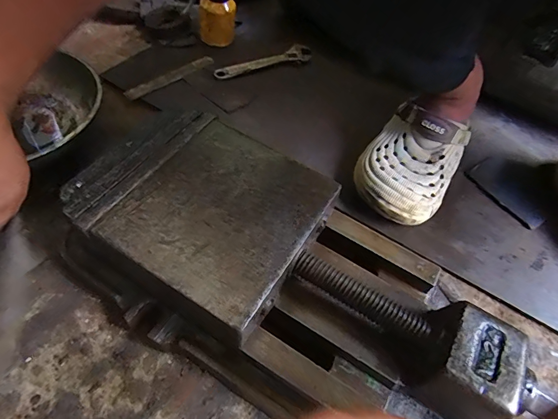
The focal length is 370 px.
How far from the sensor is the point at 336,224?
38.9 cm

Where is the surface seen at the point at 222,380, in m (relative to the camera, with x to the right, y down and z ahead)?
(-0.056, 0.167, 0.364)

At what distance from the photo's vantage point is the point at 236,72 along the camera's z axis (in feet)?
2.065

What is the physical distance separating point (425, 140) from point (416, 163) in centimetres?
3.2

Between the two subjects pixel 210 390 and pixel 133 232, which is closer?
pixel 133 232

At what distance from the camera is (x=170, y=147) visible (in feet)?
1.229

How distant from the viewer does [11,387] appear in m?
0.345

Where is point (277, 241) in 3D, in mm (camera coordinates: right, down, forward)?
(-2, 28, 324)

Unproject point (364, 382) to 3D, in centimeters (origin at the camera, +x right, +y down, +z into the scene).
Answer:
(7.5, 15.1, 32.4)

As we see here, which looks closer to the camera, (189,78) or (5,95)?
(5,95)

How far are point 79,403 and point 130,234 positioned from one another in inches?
6.71

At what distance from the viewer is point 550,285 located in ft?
1.535

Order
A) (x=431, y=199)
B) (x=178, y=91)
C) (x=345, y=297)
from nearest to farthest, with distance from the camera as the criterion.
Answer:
(x=345, y=297), (x=431, y=199), (x=178, y=91)

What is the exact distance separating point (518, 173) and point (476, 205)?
110 mm

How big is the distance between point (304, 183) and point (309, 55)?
40.7cm

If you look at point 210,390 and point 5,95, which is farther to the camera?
point 210,390

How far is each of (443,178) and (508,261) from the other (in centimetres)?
13.6

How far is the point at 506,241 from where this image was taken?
49.7cm

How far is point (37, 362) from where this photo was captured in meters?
0.359

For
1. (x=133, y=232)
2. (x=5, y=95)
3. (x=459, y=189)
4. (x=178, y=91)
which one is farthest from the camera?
(x=178, y=91)

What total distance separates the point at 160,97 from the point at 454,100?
1.398ft

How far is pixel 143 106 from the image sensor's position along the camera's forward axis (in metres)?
0.574

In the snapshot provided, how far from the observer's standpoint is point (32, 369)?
0.356 meters
